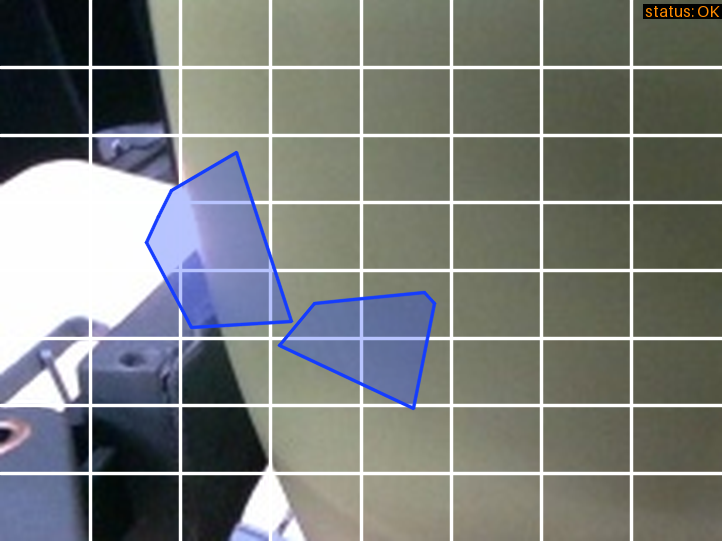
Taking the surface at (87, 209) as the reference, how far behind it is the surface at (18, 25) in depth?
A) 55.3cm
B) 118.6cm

A

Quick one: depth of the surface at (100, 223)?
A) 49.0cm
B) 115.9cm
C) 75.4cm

A

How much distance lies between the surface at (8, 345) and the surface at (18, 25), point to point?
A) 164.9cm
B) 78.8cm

B

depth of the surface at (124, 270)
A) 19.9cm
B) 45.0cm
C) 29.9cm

B

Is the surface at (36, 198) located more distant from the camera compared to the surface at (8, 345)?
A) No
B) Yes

B

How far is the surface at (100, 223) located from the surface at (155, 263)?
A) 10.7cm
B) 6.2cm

B

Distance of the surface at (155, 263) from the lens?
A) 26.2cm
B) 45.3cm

B

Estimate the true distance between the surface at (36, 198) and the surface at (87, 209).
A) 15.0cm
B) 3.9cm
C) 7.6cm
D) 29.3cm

B

